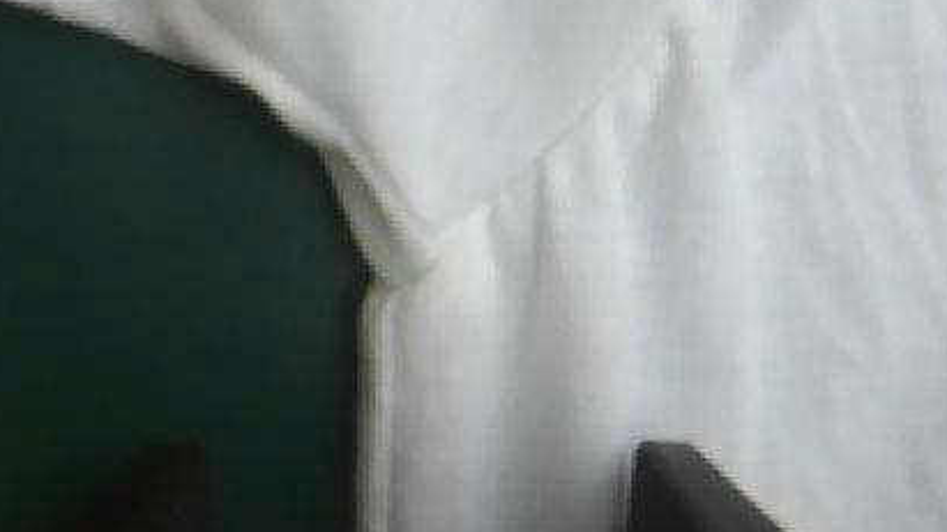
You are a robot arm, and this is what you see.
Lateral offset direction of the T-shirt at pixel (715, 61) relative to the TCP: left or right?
right
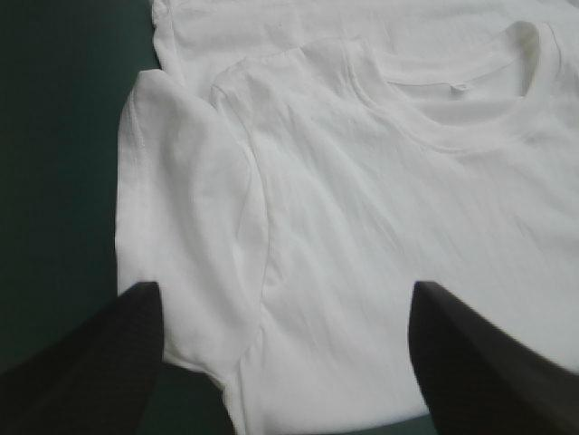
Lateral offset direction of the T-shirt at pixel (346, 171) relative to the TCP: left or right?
right
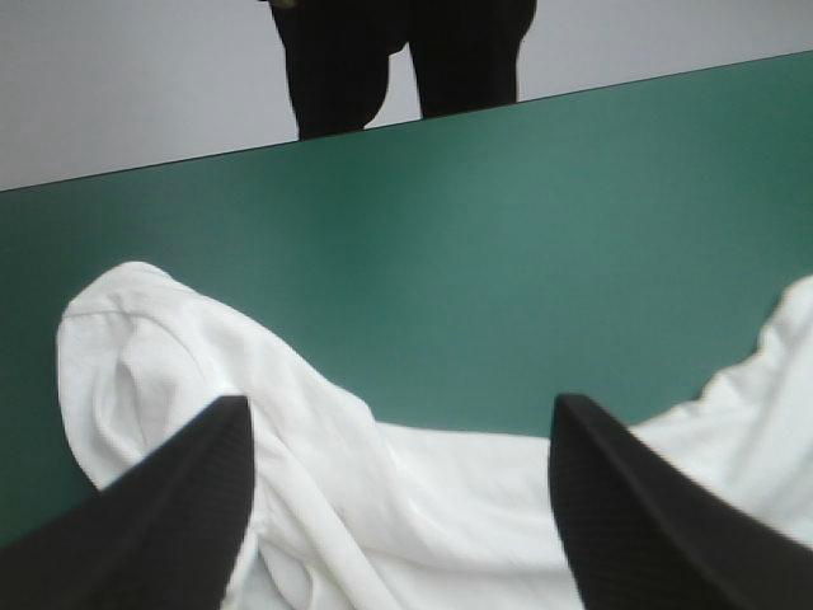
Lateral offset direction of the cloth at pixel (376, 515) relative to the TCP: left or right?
left
